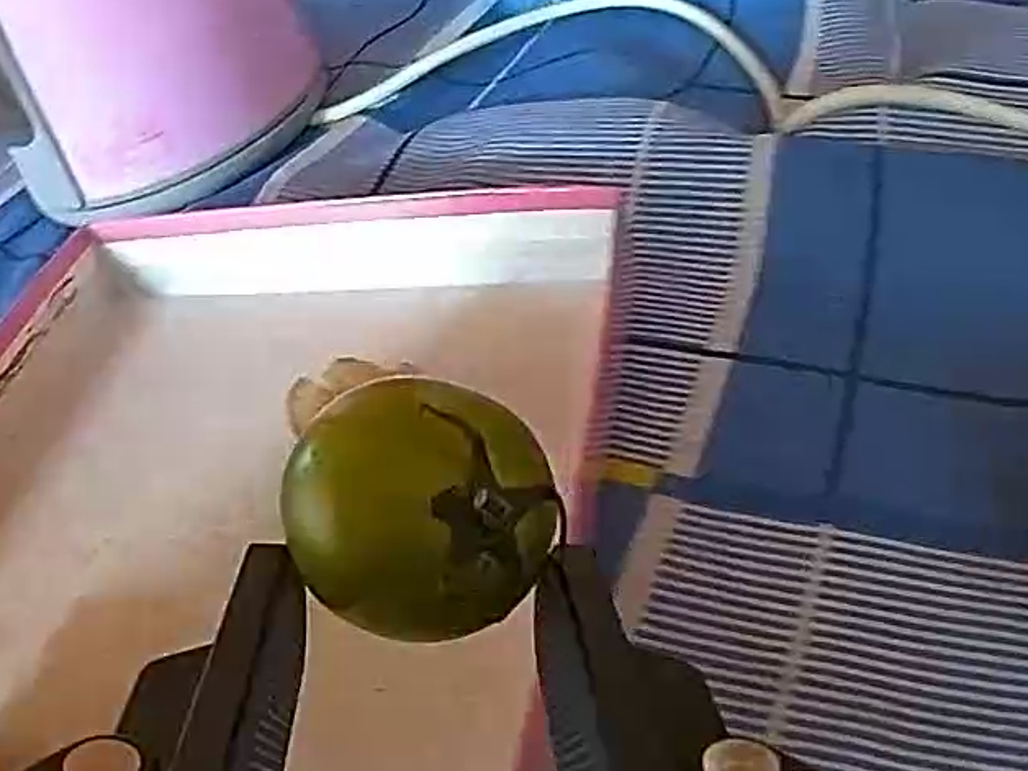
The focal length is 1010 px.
From the camera's point of view, does the dark round fruit near (424,523) need to move closer or farther to get to the blue checked cloth near (861,316)?
(A) closer
(B) farther
B

In this gripper camera view, is the dark round fruit near (424,523) too wide to fit between fingers that open to 2 centimetres?
(A) Yes
(B) No
A

I need the blue checked cloth near (861,316) at the dark round fruit near (424,523). Do I move it left or right in the picture?
(A) left
(B) right
A

Which vertical direction in the frame gets the dark round fruit near (424,523) over to the blue checked cloth near (861,316)?
(A) down
(B) up
B

